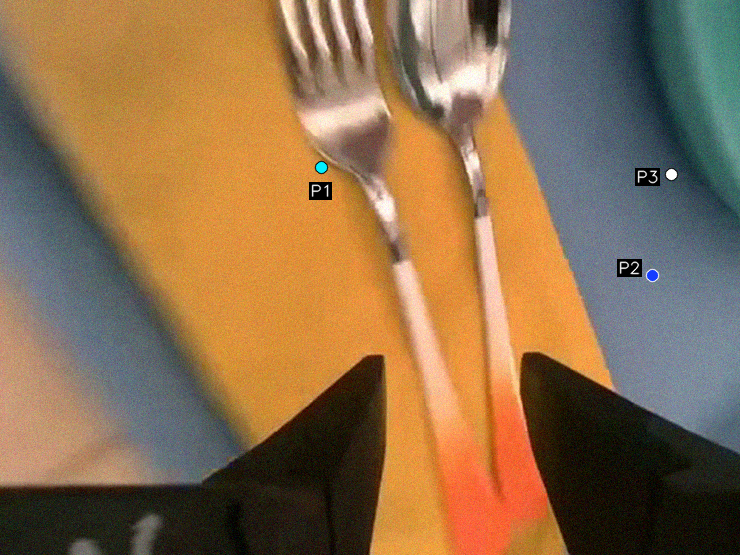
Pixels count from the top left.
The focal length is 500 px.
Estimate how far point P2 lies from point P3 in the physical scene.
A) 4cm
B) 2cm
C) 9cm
A

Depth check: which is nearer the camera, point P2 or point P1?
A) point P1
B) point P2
A

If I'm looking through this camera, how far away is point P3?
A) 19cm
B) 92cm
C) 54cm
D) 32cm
A

